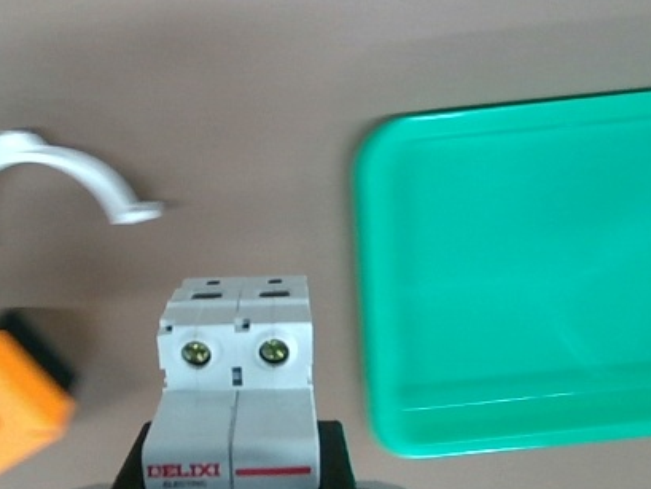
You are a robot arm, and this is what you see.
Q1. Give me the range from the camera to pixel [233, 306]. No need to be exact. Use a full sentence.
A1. From where the picture was taken, pixel [233, 306] is about 154 mm away.

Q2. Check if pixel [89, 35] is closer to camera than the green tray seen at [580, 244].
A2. Yes.

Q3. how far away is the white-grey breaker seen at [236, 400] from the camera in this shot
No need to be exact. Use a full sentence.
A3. The range from the camera to the white-grey breaker seen at [236, 400] is 142 mm.

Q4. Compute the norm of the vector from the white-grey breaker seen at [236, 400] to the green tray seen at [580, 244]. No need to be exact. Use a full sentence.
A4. The white-grey breaker seen at [236, 400] and the green tray seen at [580, 244] are 365 mm apart.

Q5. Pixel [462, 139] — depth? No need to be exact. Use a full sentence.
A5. Pixel [462, 139] is at a depth of 406 mm.

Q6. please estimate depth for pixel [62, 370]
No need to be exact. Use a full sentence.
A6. Measured from the camera, pixel [62, 370] is 442 mm away.

